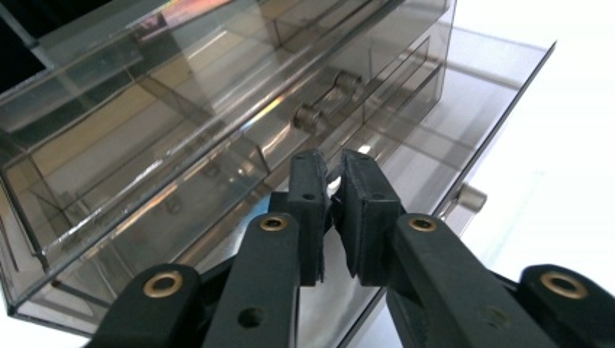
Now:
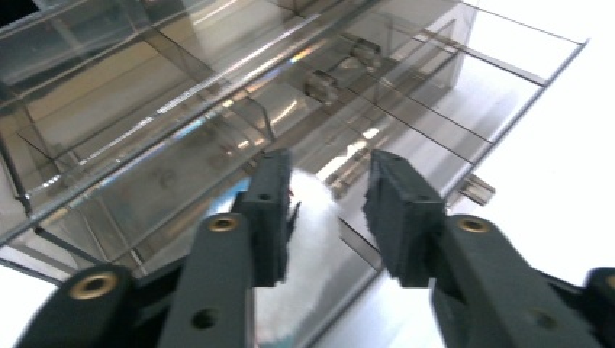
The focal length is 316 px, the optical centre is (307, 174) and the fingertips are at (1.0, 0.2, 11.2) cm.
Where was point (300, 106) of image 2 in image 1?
[292, 139]
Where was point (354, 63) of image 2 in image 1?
[338, 93]
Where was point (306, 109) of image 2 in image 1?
[297, 141]
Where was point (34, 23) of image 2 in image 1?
[40, 82]
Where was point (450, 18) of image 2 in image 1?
[427, 35]
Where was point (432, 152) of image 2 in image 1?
[424, 165]
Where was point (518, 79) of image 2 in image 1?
[498, 86]
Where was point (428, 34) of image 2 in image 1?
[409, 52]
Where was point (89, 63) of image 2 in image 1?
[92, 112]
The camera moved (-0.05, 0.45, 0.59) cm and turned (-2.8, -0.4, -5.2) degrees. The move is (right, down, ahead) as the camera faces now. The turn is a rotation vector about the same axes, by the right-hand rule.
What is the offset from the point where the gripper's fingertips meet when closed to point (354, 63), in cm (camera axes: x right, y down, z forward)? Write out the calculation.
Match in image 1: (338, 93)
Lens distortion: small
Corrected for the turn = (338, 93) rotated by (2.8, 0.4, 5.2) degrees = (349, 80)
Disparity in y = 80 - 63 = 17 px
Pixels from centre = 80 - 174 = -94 px
Depth = (focal length * move down - pixels from centre * move ahead) / disparity = (316 * 0.45 - (-94) * 0.59) / 17 = (142.2 - (-55.46)) / 17 = 197.66 / 17 = 11.6 cm
Right of the camera = (x - centre x) * depth / focal length = (354 - 307) * 11.6 / 316 = 1.7 cm
Down from the camera = (y - centre y) * depth / focal length = (63 - 174) * 11.6 / 316 = -4.1 cm
From the fingertips = (right, down, depth) - fingertips = (1.7, -4.1, 11.6) - (1.0, 0.2, 11.2) = (0.7, -4.3, 0.4) cm
Is that point where the fingertips would close? no
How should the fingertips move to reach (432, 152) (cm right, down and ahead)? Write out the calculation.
Match in image 1: (424, 165)
Lens distortion: small
Corrected for the turn = (424, 165) rotated by (2.8, 0.4, 5.2) degrees = (428, 160)
Disparity in y = 160 - 152 = 8 px, too small to triangulate
Depth ≈ 19.9 cm
Right of the camera = (x - centre x) * depth / focal length = (432 - 307) * 19.9 / 316 = 7.9 cm
Down from the camera = (y - centre y) * depth / focal length = (152 - 174) * 19.9 / 316 = -1.4 cm
From the fingertips = (right, down, depth) - fingertips = (7.9, -1.4, 19.9) - (1.0, 0.2, 11.2) = (6.9, -1.6, 8.7) cm
Is that point where the fingertips would close? no
